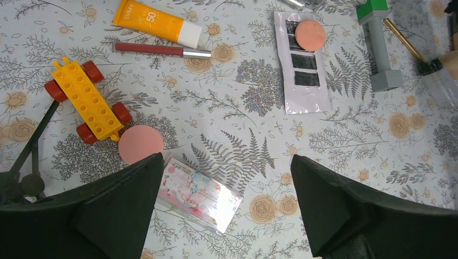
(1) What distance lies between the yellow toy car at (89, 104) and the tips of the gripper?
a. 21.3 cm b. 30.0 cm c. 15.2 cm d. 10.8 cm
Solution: a.
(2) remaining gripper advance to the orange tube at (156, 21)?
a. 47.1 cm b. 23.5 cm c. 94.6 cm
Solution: b.
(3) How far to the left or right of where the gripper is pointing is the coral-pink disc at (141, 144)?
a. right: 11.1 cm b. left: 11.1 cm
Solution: b.
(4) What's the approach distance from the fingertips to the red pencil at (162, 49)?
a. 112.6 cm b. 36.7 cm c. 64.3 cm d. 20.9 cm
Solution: d.
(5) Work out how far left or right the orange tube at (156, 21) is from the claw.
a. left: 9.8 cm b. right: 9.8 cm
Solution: a.
